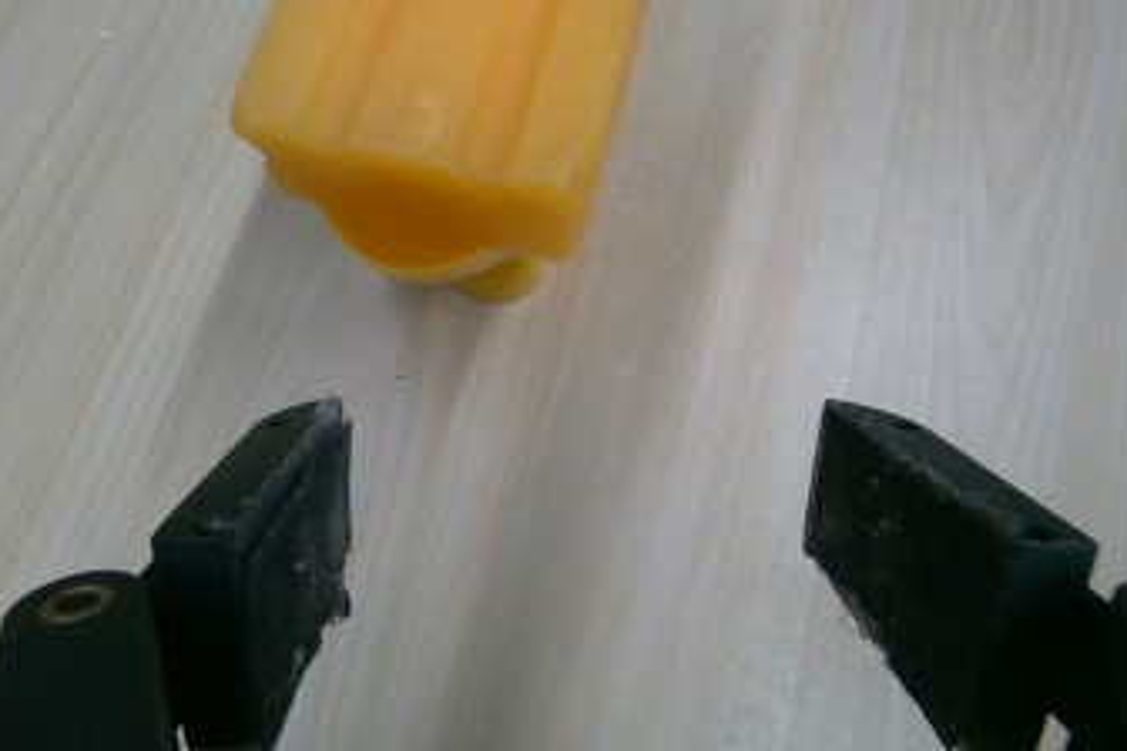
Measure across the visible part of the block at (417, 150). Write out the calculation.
Real size: about 6.7 cm
Edge pixels: (259, 150), (605, 150)
Size in pixels = 605 - 259 = 346 px
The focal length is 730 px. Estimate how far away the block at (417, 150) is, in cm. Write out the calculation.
Depth = focal length * real size / size in pixels = 730 * 6.7 / 346 = 14.1 cm
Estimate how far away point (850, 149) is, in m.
0.228
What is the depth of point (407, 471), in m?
0.204
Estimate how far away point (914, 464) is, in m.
0.082
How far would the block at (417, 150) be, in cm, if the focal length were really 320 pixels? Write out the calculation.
Depth = focal length * real size / size in pixels = 320 * 6.7 / 346 = 6.2 cm
